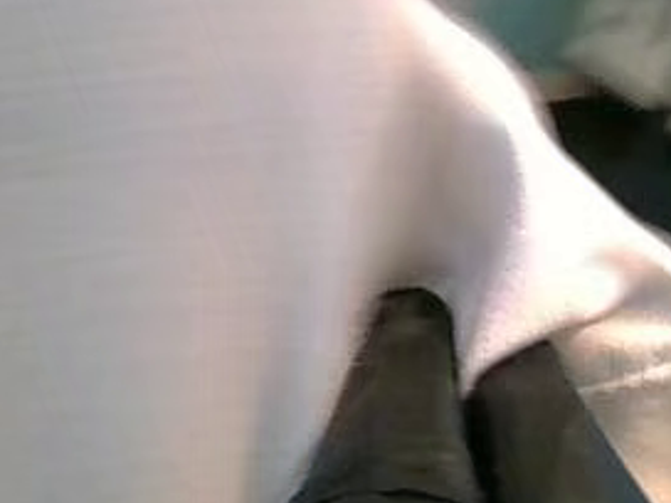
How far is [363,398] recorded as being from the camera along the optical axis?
0.078 m

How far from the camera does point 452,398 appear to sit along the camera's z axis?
7.9cm

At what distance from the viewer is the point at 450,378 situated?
0.265 ft

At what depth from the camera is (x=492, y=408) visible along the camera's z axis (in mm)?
77

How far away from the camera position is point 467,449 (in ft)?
0.241
